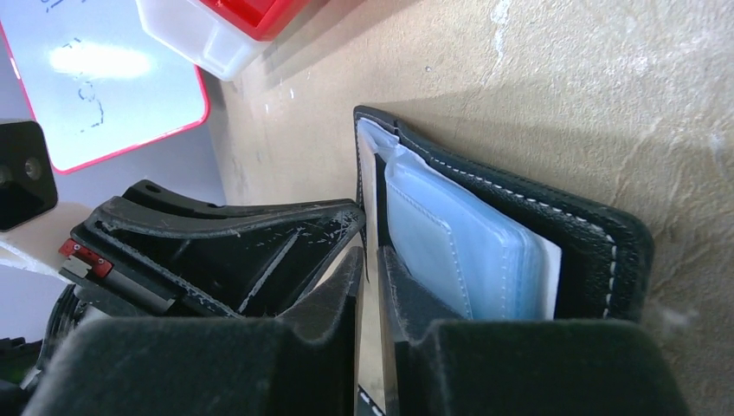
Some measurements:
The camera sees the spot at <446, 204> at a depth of 4.6 in.
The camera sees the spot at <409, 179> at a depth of 5.2 in.
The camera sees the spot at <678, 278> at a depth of 3.3 in.
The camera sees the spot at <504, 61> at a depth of 4.3 in.
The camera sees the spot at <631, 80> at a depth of 3.2 in.
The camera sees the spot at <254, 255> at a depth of 7.4 in.
